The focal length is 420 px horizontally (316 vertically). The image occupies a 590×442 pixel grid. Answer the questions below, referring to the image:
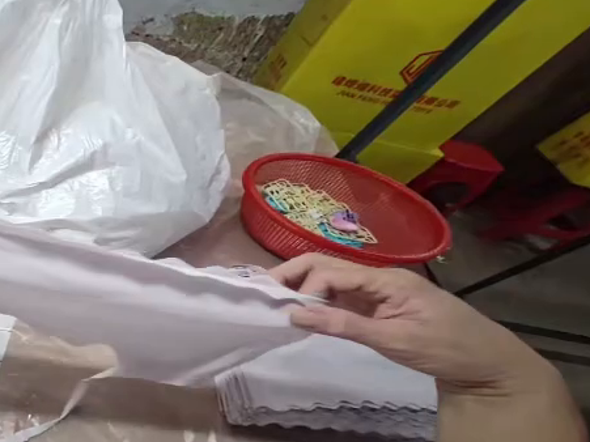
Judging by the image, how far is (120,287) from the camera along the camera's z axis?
0.207 metres

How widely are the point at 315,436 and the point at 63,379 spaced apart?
0.927 ft

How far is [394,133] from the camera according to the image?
1.969 meters

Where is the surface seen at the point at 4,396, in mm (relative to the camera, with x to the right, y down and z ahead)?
(-249, 222, 311)

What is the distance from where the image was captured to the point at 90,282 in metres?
0.196

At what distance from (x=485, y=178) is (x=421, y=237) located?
6.254 ft

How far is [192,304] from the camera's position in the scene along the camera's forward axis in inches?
9.15

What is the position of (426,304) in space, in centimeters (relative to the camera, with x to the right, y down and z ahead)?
(6.4, 6.1, 28.4)

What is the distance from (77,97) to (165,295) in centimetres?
32.2

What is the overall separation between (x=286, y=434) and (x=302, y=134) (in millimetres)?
651

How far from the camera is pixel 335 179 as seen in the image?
107.4cm

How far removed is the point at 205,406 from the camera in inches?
16.97

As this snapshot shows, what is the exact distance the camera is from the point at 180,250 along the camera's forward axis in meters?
0.616

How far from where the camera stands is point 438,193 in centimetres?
275.5

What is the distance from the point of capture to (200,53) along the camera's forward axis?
195.4 cm

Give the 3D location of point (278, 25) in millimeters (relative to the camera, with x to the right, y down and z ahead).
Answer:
(-88, -1022, 1973)
